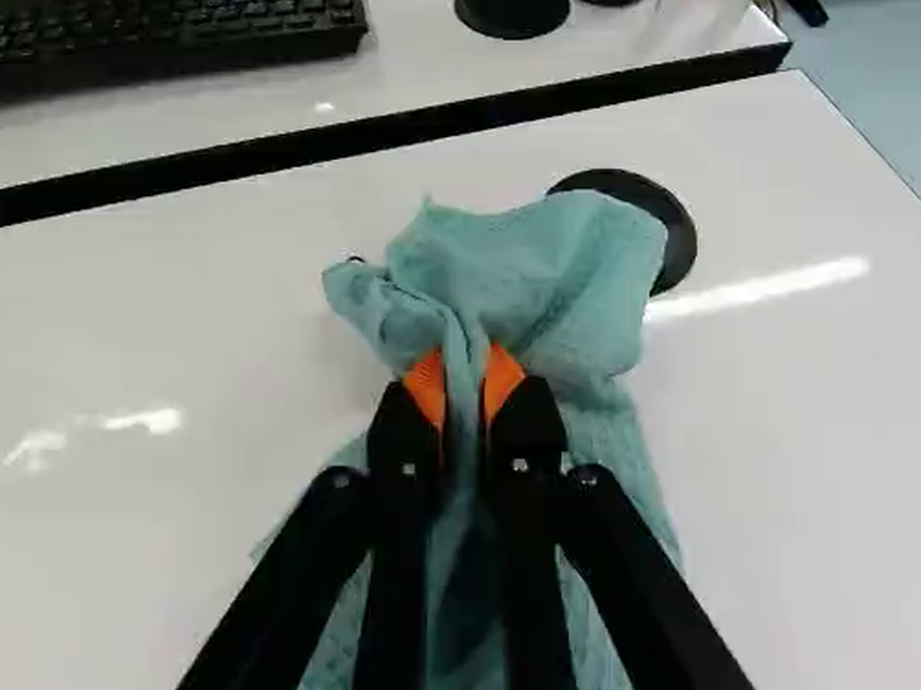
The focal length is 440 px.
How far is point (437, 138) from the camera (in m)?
0.303
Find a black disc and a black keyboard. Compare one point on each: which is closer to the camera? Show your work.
Black disc: pixel (499, 4), depth ≈ 34.2 cm
Black keyboard: pixel (320, 8), depth ≈ 30.3 cm
Comparison: 30.3 < 34.2
Closer to the camera: black keyboard
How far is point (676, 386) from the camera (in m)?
0.210
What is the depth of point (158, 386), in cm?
21.0
